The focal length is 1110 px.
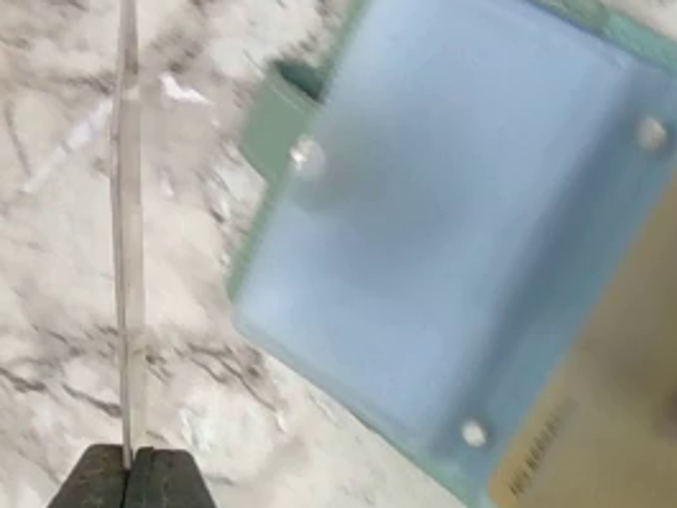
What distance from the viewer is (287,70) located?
0.27 m

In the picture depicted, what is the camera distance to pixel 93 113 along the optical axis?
1.068 feet

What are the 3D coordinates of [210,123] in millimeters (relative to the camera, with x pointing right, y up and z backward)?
(-34, 34, -295)

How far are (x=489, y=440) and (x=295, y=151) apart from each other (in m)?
0.07

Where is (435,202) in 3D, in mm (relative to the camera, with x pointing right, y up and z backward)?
(19, 10, -232)

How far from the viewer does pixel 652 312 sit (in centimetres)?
21.1

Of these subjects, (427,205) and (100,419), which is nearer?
(427,205)

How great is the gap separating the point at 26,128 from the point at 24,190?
0.02m

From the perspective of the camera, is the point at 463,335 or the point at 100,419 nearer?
the point at 463,335

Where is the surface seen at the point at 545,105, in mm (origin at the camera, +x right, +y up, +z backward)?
(38, 28, -219)

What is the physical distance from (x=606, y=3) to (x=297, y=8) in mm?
79

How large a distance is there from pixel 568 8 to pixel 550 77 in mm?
17

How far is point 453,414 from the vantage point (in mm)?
240

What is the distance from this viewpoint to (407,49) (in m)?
0.23

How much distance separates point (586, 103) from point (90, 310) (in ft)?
0.57

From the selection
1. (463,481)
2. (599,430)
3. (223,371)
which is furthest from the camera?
(223,371)

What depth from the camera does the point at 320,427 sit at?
27.5 centimetres

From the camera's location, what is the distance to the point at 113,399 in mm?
327

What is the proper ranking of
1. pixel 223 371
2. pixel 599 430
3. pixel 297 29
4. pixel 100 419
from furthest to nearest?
pixel 100 419 → pixel 223 371 → pixel 297 29 → pixel 599 430

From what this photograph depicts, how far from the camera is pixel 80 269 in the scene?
1.093 ft

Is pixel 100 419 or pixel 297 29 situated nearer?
pixel 297 29

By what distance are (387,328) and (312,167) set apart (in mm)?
39

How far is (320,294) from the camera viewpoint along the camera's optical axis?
25.3cm
